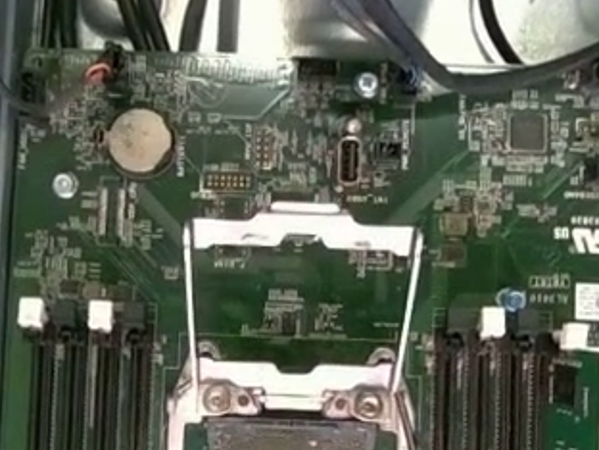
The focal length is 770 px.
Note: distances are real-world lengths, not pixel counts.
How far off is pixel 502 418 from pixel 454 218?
0.206ft

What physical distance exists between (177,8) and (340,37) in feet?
0.187

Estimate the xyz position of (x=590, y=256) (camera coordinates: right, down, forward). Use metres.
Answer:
(0.092, 0.010, 0.243)

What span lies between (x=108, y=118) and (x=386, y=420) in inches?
5.04

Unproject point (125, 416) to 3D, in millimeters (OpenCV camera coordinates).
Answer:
(-53, 59, 231)

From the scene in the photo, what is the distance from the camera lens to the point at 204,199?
0.789 ft

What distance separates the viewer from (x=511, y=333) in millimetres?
230

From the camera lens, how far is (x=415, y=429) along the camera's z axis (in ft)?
0.768

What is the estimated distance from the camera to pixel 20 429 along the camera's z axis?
231mm

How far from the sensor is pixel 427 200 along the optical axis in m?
0.243

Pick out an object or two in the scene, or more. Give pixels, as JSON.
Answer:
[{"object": "cpu cover", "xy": [306, 222]}]

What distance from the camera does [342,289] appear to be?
23.9cm

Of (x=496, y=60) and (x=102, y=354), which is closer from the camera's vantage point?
(x=102, y=354)

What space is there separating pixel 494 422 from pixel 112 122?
0.494 feet

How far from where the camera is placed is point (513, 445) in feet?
0.761

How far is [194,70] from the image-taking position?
244mm
